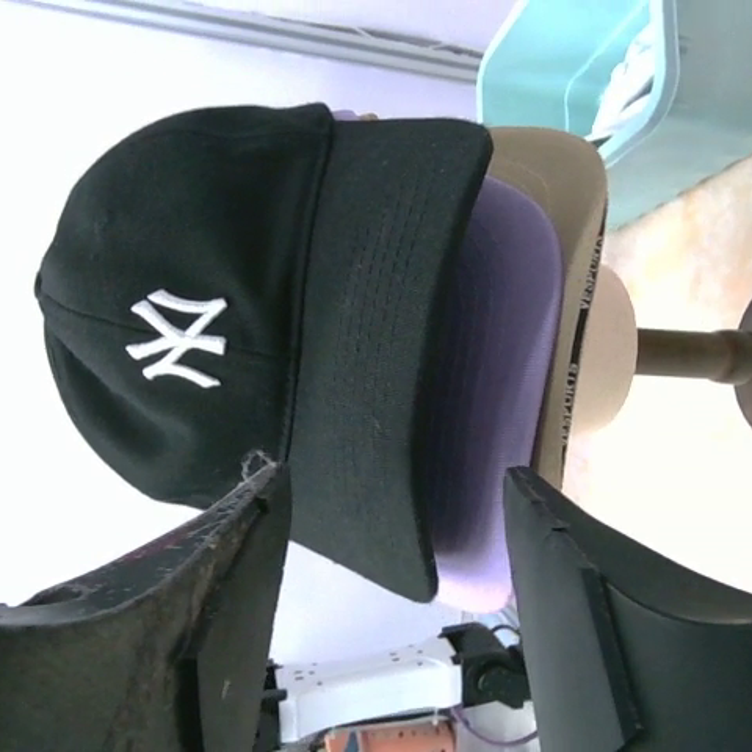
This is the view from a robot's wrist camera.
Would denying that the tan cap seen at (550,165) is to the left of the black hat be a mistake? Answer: no
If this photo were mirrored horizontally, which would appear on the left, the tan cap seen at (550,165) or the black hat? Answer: the tan cap
